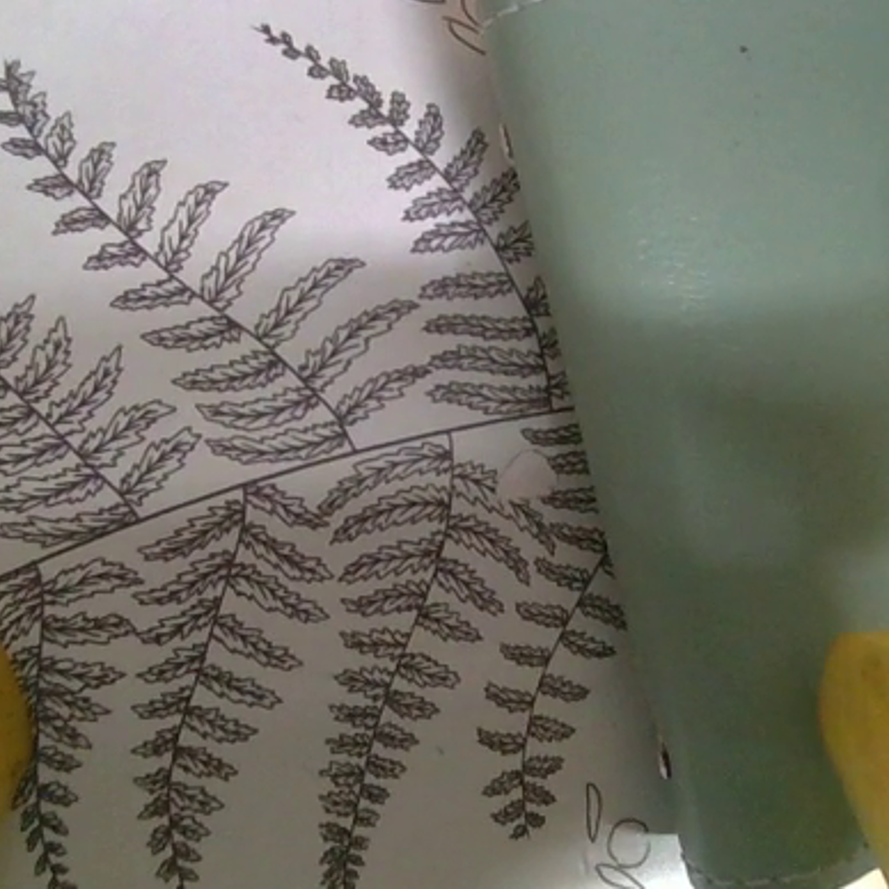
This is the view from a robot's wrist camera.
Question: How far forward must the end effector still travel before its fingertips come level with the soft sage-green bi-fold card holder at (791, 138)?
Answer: Roughly 28 millimeters.

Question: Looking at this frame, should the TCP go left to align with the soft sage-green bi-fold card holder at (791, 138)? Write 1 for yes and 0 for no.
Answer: 0

